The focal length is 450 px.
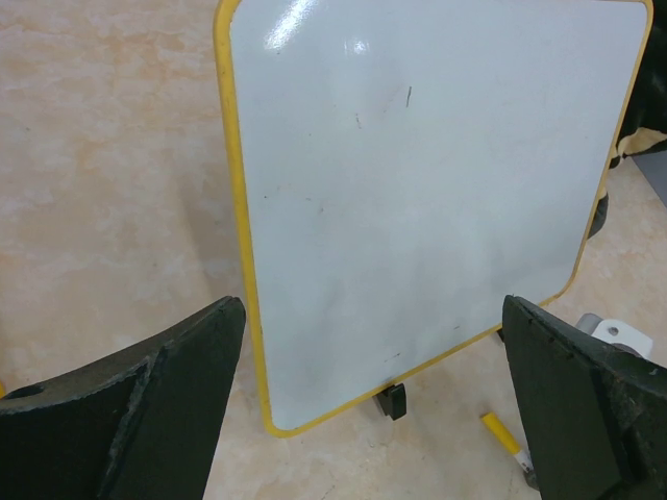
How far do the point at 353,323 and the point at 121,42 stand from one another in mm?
385

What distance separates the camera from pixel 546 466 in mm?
107

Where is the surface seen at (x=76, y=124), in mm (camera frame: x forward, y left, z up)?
(413, 225, 111)

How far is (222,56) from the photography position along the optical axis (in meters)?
0.185

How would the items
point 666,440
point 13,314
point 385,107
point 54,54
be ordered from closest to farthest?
1. point 666,440
2. point 385,107
3. point 13,314
4. point 54,54

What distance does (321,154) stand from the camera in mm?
231

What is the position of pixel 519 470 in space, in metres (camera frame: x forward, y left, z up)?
(0.383, -0.165, -0.195)

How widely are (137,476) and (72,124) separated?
40.6 cm

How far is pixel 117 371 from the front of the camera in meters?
0.086

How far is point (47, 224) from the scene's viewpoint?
366mm

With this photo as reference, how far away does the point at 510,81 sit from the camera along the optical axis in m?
0.283

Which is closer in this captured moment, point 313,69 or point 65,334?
point 313,69

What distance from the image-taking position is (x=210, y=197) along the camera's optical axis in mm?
418

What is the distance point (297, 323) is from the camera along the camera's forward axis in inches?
10.74

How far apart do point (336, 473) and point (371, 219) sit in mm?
202

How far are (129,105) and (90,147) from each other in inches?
2.34

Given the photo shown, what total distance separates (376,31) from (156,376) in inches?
7.48

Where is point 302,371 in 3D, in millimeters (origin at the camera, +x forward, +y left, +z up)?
(293, 19, -78)

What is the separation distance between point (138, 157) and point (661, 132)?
0.588m

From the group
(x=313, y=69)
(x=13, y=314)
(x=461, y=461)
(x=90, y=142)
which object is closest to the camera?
(x=313, y=69)

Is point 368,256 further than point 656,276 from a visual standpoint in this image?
No

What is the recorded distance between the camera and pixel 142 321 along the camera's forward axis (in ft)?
1.156

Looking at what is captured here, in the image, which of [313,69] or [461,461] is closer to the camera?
[313,69]
